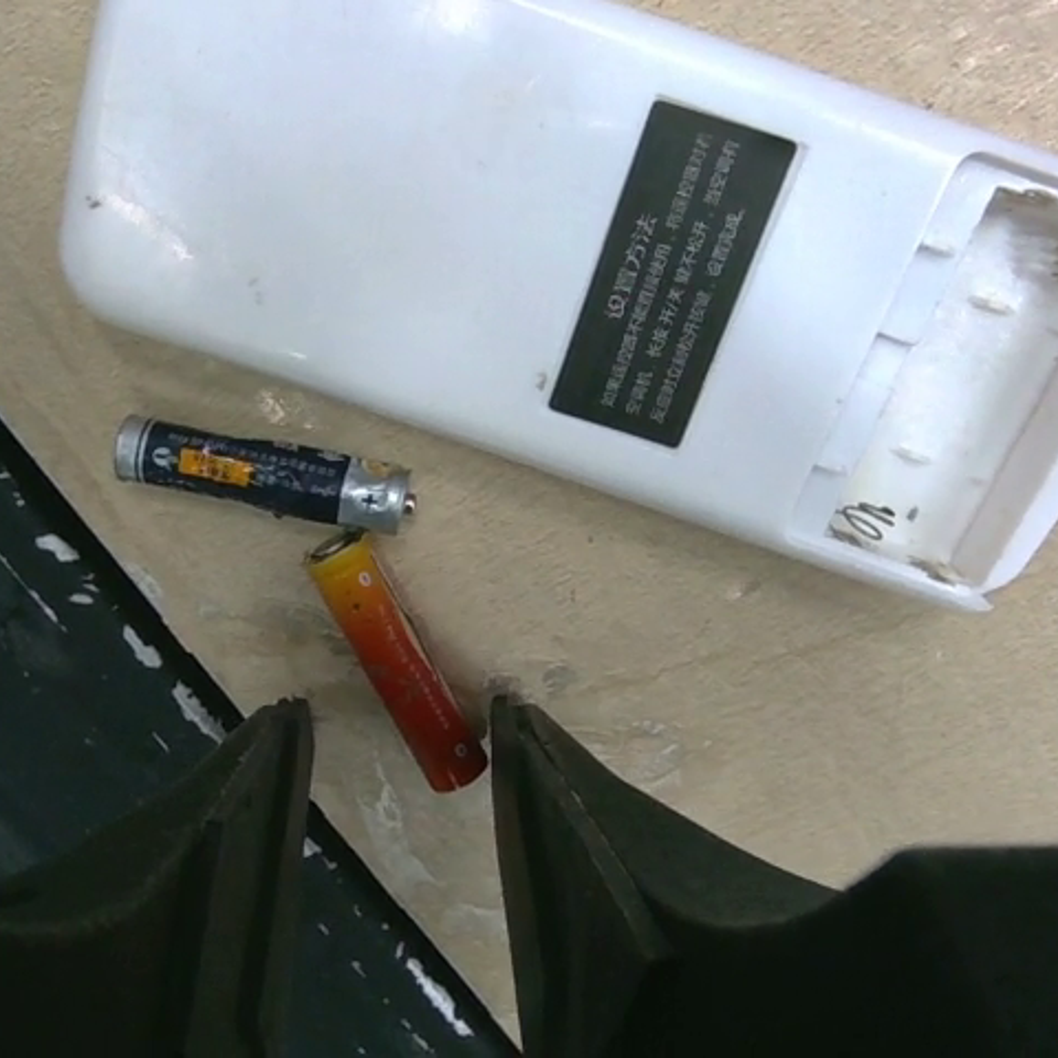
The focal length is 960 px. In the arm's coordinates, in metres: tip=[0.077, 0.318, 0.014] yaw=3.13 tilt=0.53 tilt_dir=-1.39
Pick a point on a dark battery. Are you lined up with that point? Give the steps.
Dark battery: pixel (307, 483)
Going straight down, the gripper lands at: (399, 711)
Error right in the picture: about -0.012 m
Error up in the picture: about 0.038 m
Picture right, in the arm's axes = (cos(yaw), sin(yaw)) = (cos(3.13), sin(3.13)) = (-1.000, 0.012)
Picture up, in the arm's axes = (-sin(yaw), cos(yaw)) = (-0.012, -1.000)
Move = error right * picture right + error up * picture up = -0.012 * (-1.000, 0.012) + 0.038 * (-0.012, -1.000) = (0.012, -0.038) m
Goal = tip + move = (0.077, 0.318) + (0.012, -0.038) = (0.089, 0.280) m
Distance to move = sqrt(0.012^2 + (-0.038)^2) = 0.040 m
Lined up (within 0.02 m)? 0.040 >= 0.02, so no
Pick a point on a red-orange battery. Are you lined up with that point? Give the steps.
Red-orange battery: pixel (344, 571)
Going straight down, the gripper lands at: (399, 711)
Error right in the picture: about -0.008 m
Error up in the picture: about 0.024 m
Picture right, in the arm's axes = (cos(yaw), sin(yaw)) = (cos(3.13), sin(3.13)) = (-1.000, 0.012)
Picture up, in the arm's axes = (-sin(yaw), cos(yaw)) = (-0.012, -1.000)
Move = error right * picture right + error up * picture up = -0.008 * (-1.000, 0.012) + 0.024 * (-0.012, -1.000) = (0.008, -0.024) m
Goal = tip + move = (0.077, 0.318) + (0.008, -0.024) = (0.085, 0.294) m
Distance to move = sqrt(0.008^2 + (-0.024)^2) = 0.025 m
Lined up (within 0.02 m)? 0.025 >= 0.02, so no
